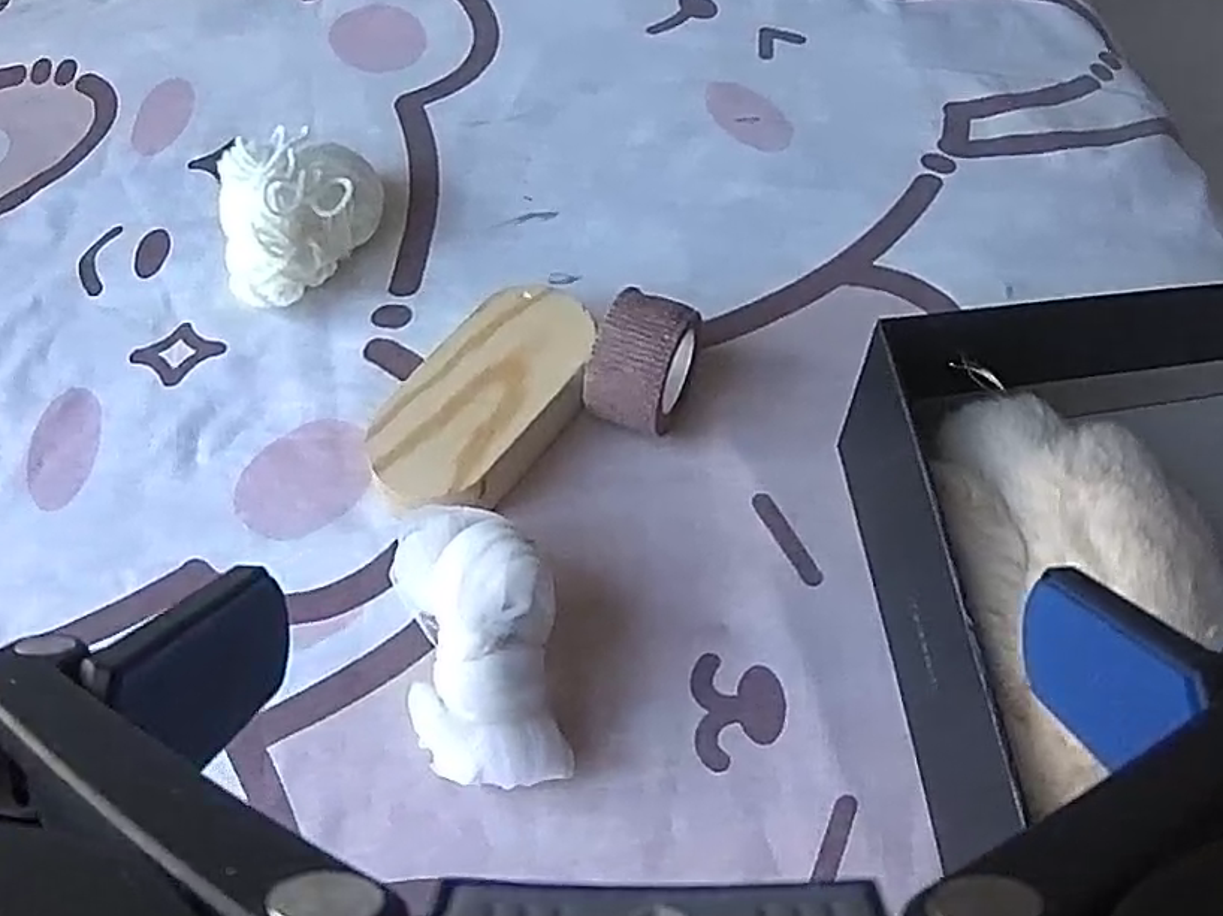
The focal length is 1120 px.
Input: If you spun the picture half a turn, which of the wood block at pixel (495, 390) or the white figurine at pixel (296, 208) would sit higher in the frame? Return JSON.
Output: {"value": "the wood block"}
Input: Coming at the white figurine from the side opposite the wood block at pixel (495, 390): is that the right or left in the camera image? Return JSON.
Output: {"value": "left"}
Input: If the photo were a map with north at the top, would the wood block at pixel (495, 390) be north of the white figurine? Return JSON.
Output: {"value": "no"}
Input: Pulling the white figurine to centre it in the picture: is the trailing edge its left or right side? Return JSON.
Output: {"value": "left"}
